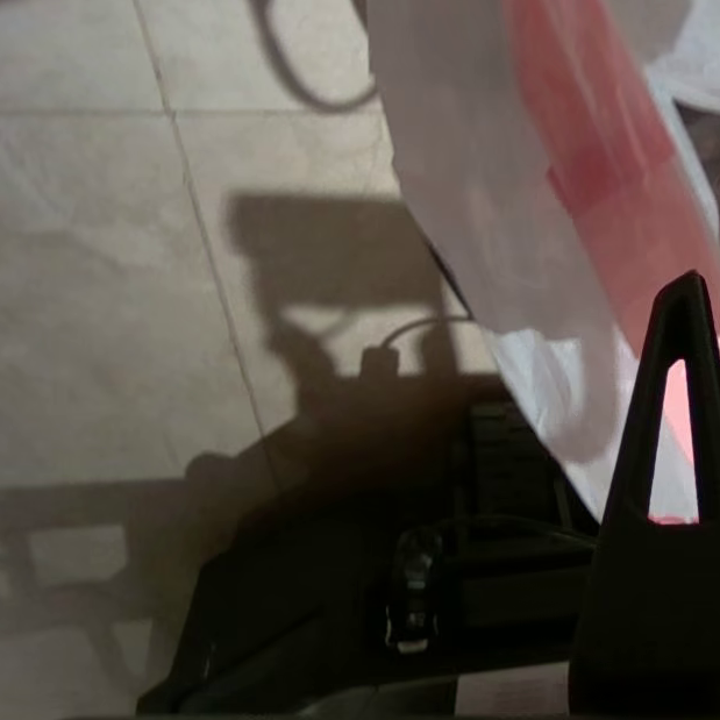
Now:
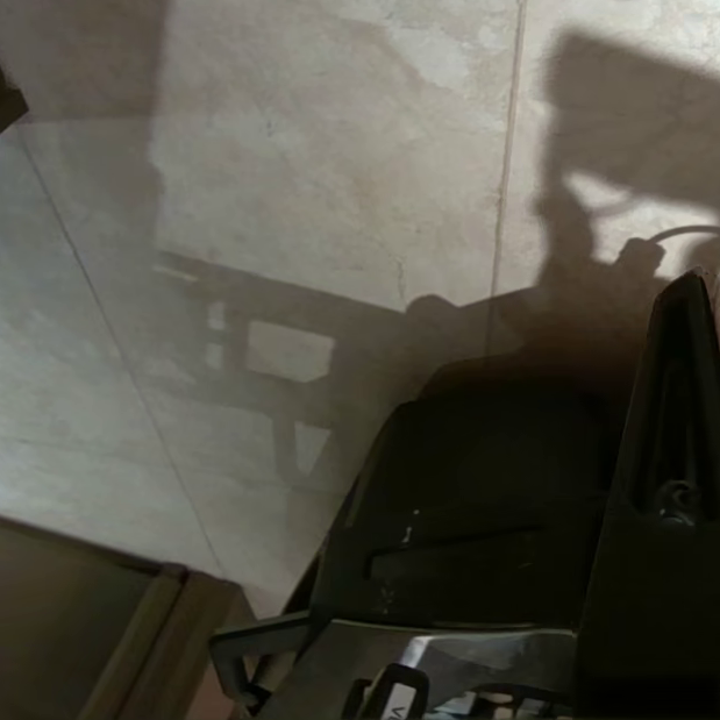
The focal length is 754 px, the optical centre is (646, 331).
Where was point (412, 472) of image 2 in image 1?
[215, 617]
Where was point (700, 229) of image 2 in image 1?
[420, 323]
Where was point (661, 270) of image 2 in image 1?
[402, 367]
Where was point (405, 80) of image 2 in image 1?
[108, 271]
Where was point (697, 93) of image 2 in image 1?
[366, 215]
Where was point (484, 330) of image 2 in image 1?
[267, 470]
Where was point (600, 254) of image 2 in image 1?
[343, 370]
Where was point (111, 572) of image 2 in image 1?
out of view
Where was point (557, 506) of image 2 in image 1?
[335, 592]
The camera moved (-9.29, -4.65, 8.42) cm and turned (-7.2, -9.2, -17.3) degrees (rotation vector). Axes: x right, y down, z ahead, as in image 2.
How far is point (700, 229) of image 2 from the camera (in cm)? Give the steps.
Same point in image 1: (420, 323)
Lens distortion: small
Without the rotation = (420, 323) rotated by (7.2, 9.2, 17.3) degrees = (569, 183)
Parallax in x = 569 − 700 = -131 px
Pixels from centre = 569 − 646 = -77 px
Depth = (focal length × move right − pixels from centre × move ahead) ÷ parallax = (754 × (-9.29) − (-77) × 8.42) ÷ (-131) = (-7004.66 − (-648.34)) ÷ (-131) = -6356.32 ÷ (-131) = 48.5 cm
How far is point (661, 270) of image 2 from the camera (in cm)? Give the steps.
Same point in image 1: (402, 367)
Lens distortion: small
Without the rotation = (402, 367) rotated by (7.2, 9.2, 17.3) degrees = (542, 219)
Parallax in x = 542 − 661 = -119 px
Pixels from centre = 542 − 646 = -104 px
Depth = (focal length × move right − pixels from centre × move ahead) ÷ parallax = (754 × (-9.29) − (-104) × 8.42) ÷ (-119) = (-7004.66 − (-875.68)) ÷ (-119) = -6128.98 ÷ (-119) = 51.5 cm
